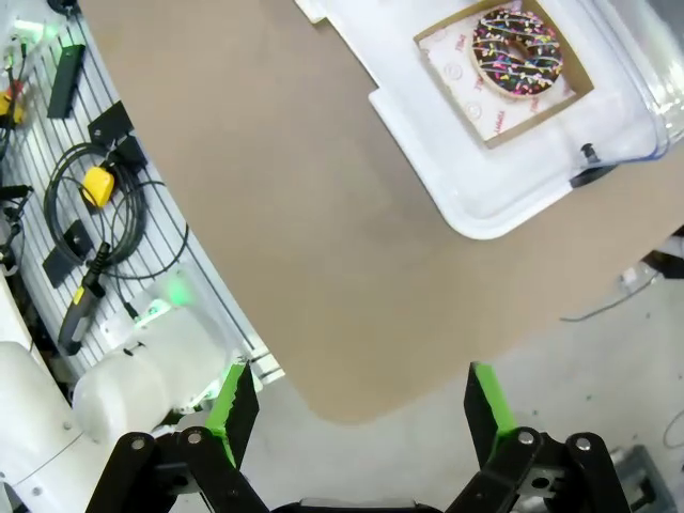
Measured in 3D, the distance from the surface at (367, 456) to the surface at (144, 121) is 143.5 centimetres.
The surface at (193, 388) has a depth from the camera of 50.7 centimetres.
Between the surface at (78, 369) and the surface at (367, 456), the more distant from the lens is the surface at (367, 456).
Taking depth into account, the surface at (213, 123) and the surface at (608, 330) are 152.3 centimetres apart.
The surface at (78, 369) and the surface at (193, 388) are 35.4 centimetres apart.
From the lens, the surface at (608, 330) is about 125.7 centimetres away.
